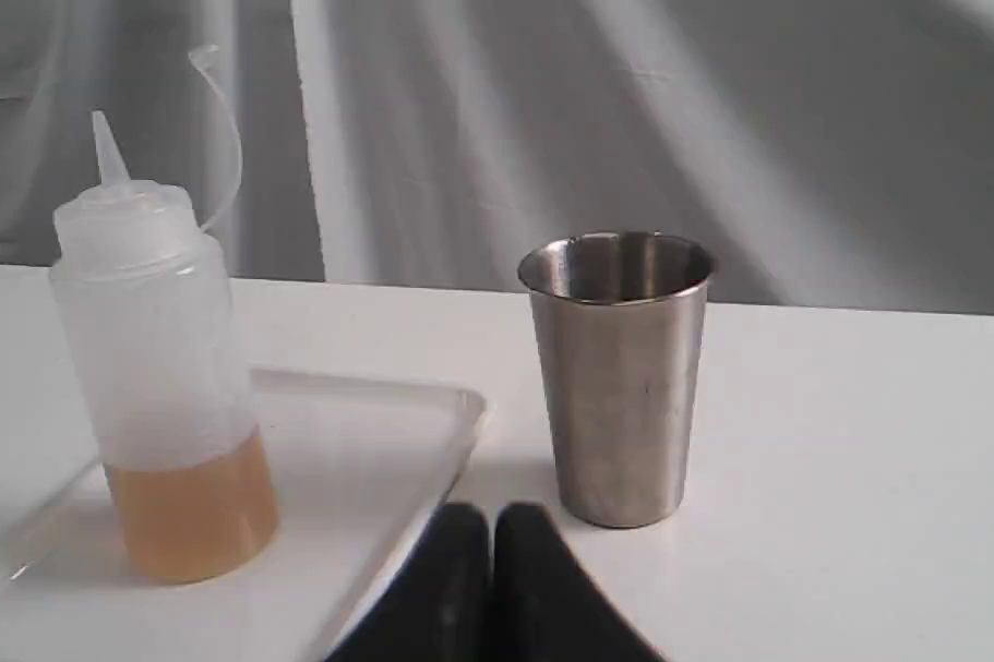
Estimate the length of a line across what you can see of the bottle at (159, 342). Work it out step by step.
Actual span ≈ 6.6 cm
Endpoints: (75, 362), (232, 326)
Span in pixels = √((232 − 75)² + (362 − 326)²) = 161 px
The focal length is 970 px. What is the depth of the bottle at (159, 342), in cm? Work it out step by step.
Distance from the camera = focal length × actual span / span in pixels = 970 × 6.6 / 161 = 39.8 cm
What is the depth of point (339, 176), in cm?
137.4
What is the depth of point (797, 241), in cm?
120.0
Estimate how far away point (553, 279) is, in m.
0.470
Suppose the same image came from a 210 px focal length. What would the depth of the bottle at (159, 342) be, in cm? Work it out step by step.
Distance from the camera = focal length × actual span / span in pixels = 210 × 6.6 / 161 = 8.6 cm
